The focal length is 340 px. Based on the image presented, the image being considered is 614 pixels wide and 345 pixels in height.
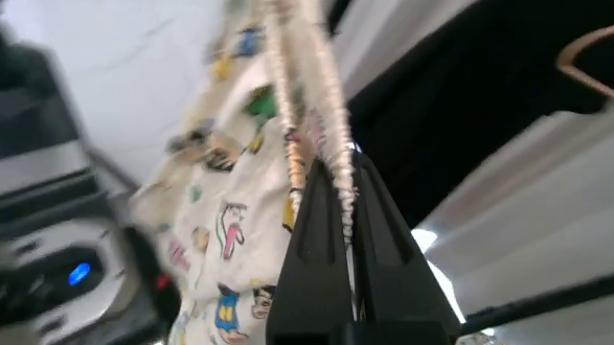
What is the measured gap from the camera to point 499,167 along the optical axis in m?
0.942

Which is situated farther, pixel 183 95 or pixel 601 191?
pixel 183 95

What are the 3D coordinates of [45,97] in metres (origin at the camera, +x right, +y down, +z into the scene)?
(-0.390, -0.112, 0.500)

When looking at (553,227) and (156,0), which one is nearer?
(553,227)

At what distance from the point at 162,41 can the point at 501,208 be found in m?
1.327

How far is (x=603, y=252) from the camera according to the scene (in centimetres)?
77.7

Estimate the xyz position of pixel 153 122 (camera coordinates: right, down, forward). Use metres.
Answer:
(-0.508, -0.165, 1.115)

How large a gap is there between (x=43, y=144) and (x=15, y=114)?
63 millimetres

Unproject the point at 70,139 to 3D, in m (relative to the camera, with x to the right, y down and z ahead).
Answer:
(-0.341, -0.048, 0.484)

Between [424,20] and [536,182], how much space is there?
59.7cm

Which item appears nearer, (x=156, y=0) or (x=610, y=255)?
(x=610, y=255)

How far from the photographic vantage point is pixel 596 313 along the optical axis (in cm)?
80.4

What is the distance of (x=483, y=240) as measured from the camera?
100.4cm

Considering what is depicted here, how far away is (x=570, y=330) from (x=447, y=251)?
1.196 feet

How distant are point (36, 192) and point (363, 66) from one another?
3.650ft

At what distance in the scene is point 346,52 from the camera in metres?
1.275

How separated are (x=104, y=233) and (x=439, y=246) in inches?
38.94

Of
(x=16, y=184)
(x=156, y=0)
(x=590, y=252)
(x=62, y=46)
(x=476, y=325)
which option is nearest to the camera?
(x=16, y=184)

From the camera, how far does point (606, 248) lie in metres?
0.770

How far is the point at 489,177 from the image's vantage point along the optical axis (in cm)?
97.1

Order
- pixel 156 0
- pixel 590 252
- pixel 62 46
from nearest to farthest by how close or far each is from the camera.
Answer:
pixel 590 252 < pixel 62 46 < pixel 156 0

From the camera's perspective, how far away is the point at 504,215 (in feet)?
3.102

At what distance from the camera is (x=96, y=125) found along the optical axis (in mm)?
1032
